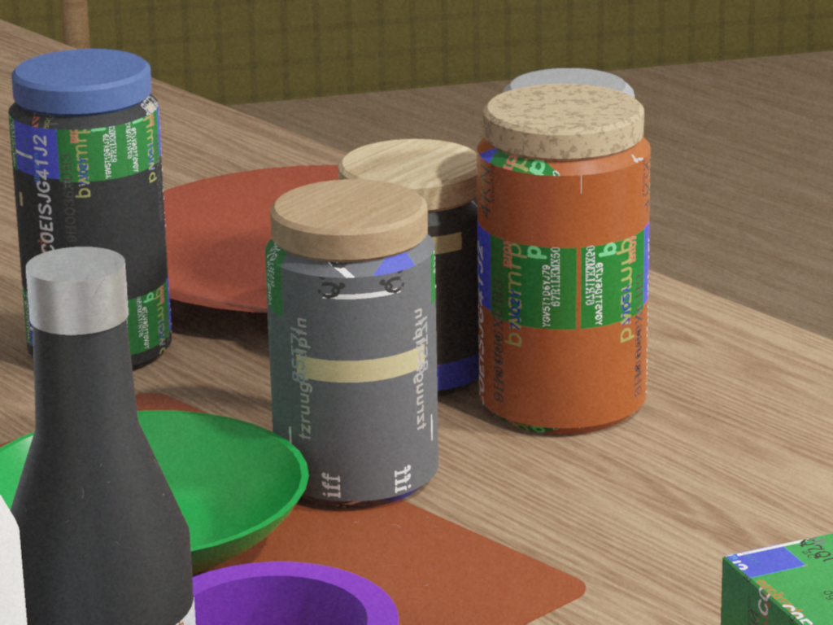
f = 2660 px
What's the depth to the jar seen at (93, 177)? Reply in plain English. The jar seen at (93, 177) is at a depth of 127 centimeters.
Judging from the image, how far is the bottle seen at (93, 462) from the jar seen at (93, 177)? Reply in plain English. Between the bottle seen at (93, 462) and the jar seen at (93, 177), the distance is 47 centimeters.
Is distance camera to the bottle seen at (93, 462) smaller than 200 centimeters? Yes.
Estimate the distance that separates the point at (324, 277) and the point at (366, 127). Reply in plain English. The estimated distance from the point at (366, 127) to the point at (324, 277) is 314 centimeters.
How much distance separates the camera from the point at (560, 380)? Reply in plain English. The point at (560, 380) sits 122 centimeters from the camera.
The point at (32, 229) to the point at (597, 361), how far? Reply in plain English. As the crow flies, the point at (32, 229) to the point at (597, 361) is 28 centimeters.
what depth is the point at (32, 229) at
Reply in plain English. Looking through the camera, the point at (32, 229) is about 129 centimeters away.
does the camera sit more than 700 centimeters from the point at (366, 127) No.
